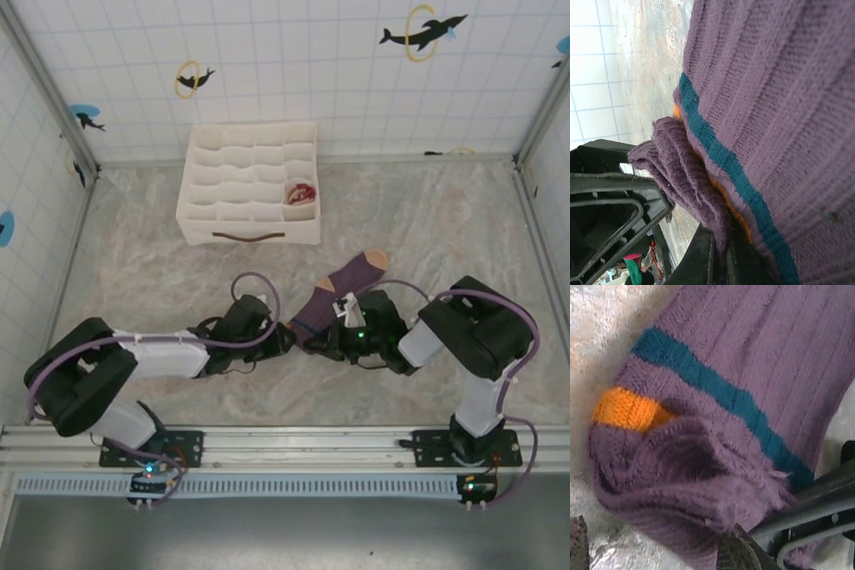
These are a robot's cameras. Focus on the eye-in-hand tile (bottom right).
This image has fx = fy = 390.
[request] Pick the farther one: the bunched cuff at column 678, row 469 or the spot at pixel column 786, row 488.
[reply] spot at pixel column 786, row 488
[request] Estimate, in the real 3D scene, the distance from the spot at pixel column 660, row 514 to the bunched cuff at column 678, row 469. In centimetres, please.
[reply] 1.4
[request] Please report the distance between the lens and the spot at pixel column 802, row 458. In centimetres, please.
[reply] 15.4
[request] what is distance of the spot at pixel column 660, row 514 to the camera
In centimetres, please.
[reply] 9.7
[request] Can you measure the spot at pixel column 668, row 307 to the spot at pixel column 698, row 526 (centimetres)?
[reply] 6.0
